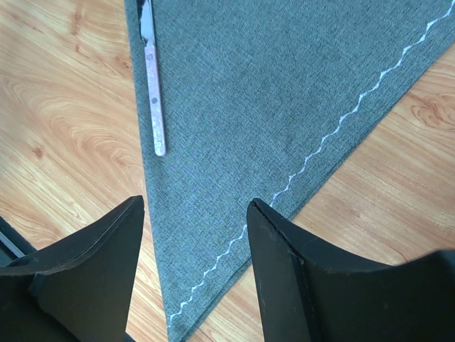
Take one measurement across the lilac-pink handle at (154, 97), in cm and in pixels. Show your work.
Real span: about 11.8 cm
Endpoints: (149, 45), (161, 156)
Apparent span = sqrt((161 - 149)^2 + (156 - 45)^2) = 112 px
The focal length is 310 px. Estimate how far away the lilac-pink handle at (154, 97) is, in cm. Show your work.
Distance from the camera = focal length * real span / apparent span = 310 * 11.8 / 112 = 32.7 cm
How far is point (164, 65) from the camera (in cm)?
32.4
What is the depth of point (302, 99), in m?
0.275
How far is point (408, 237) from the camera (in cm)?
25.3
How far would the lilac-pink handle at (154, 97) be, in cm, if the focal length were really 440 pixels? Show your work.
Distance from the camera = focal length * real span / apparent span = 440 * 11.8 / 112 = 46.4 cm
